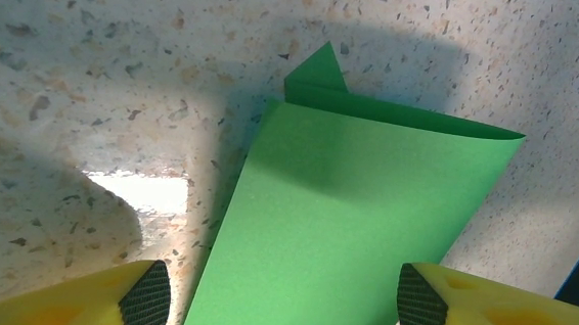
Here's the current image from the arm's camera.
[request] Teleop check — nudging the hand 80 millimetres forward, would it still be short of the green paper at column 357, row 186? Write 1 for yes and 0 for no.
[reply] 0
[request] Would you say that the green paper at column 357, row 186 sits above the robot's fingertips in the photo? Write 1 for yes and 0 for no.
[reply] 1
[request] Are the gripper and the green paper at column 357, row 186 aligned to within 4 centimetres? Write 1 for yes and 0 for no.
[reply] 1
